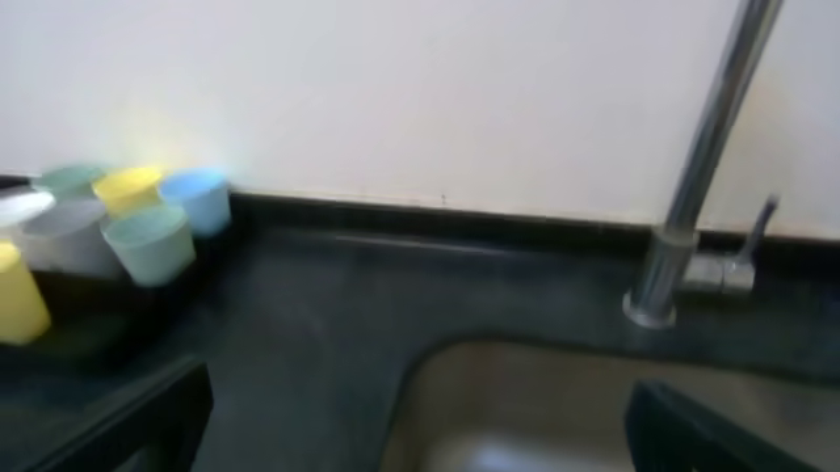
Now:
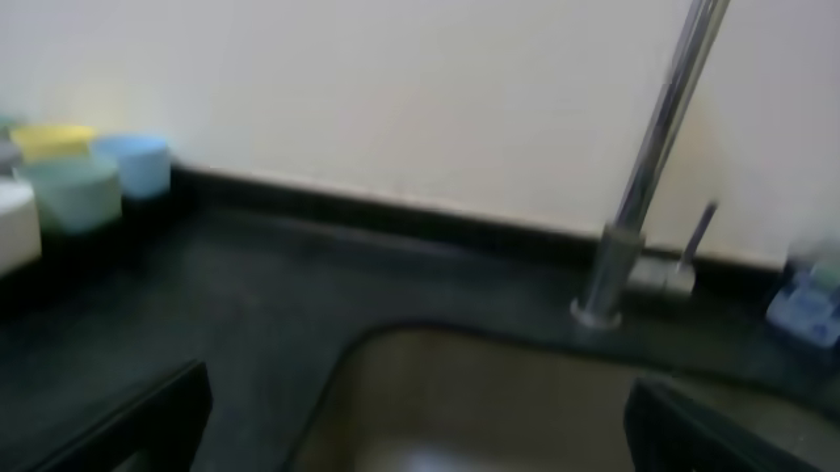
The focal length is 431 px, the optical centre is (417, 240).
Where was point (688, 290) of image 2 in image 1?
[748, 285]
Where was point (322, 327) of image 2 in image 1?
[384, 349]
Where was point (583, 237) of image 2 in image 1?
[635, 228]
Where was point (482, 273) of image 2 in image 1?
[532, 273]
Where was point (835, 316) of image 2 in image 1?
out of view
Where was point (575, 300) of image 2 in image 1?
[627, 297]
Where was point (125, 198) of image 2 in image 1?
[195, 238]
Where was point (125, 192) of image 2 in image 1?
[194, 231]
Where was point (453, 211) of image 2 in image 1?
[498, 211]
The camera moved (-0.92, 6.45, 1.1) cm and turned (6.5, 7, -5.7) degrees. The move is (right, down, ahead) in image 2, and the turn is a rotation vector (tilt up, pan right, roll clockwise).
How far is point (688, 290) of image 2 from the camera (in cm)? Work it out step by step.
Match in image 1: (748, 285)
Lens distortion: small
Without the rotation = (748, 285) rotated by (-6.5, -7, 5.7) degrees = (669, 358)
Parallax in y = 358 - 290 = 68 px
Pixels from centre = 358 - 240 = 118 px
Depth = (focal length * move down - pixels from centre * move ahead) / parallax = (431 * 6.45 - 118 * 1.1) / 68 = (2779.95 - 129.8) / 68 = 2650.15 / 68 = 39.0 cm
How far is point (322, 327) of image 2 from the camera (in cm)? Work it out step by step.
Match in image 1: (384, 349)
Lens distortion: small
Without the rotation = (384, 349) rotated by (-6.5, -7, 5.7) degrees = (314, 399)
Parallax in y = 399 - 327 = 72 px
Pixels from centre = 399 - 240 = 159 px
Depth = (focal length * move down - pixels from centre * move ahead) / parallax = (431 * 6.45 - 159 * 1.1) / 72 = (2779.95 - 174.9) / 72 = 2605.05 / 72 = 36.2 cm
